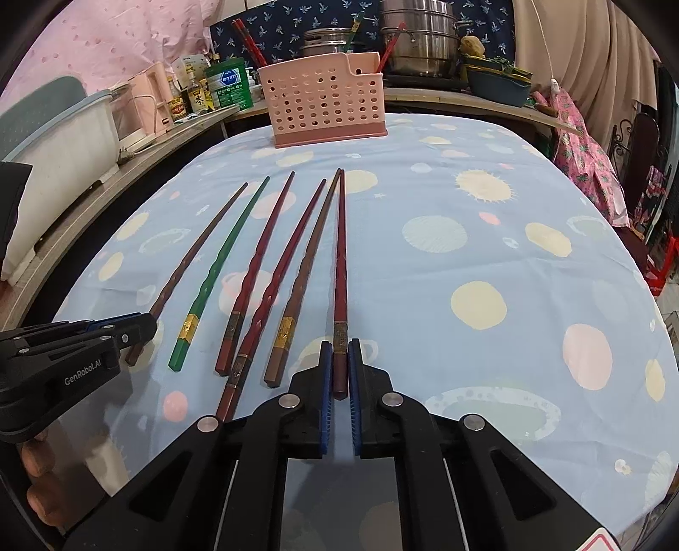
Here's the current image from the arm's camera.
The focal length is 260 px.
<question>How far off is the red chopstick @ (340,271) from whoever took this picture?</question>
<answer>Around 16.9 centimetres.</answer>
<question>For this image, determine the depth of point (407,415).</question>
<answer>Around 6.5 centimetres.</answer>
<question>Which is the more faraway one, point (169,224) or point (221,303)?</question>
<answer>Point (169,224).</answer>
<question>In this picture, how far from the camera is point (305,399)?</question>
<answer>Around 7.7 centimetres.</answer>
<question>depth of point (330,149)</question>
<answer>Around 32.7 centimetres.</answer>
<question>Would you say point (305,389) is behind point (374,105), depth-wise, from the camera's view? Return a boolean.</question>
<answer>False</answer>
